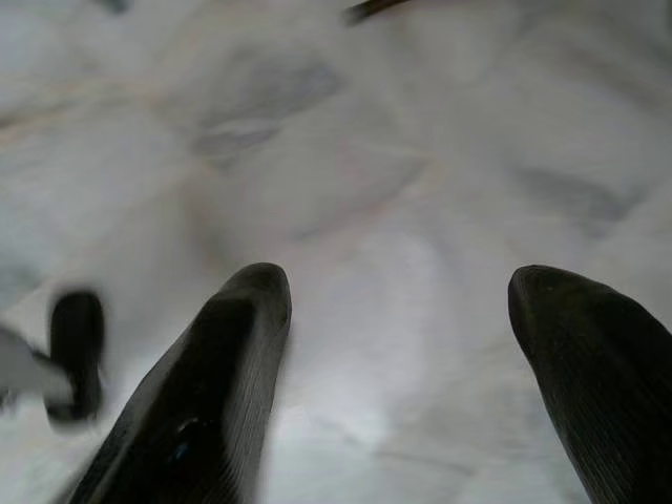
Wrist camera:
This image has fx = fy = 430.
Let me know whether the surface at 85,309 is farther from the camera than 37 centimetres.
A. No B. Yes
B. Yes
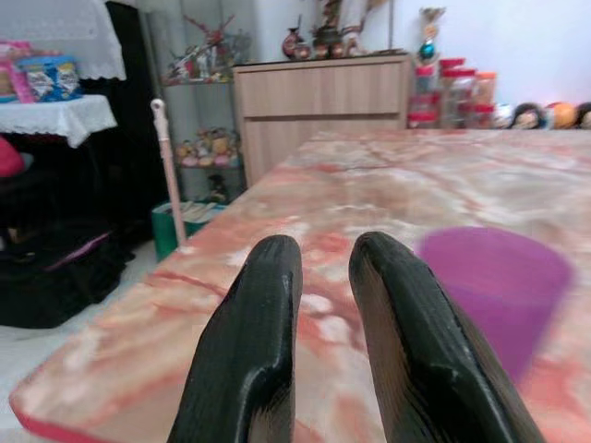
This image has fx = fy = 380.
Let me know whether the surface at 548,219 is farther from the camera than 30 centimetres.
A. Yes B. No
A. Yes
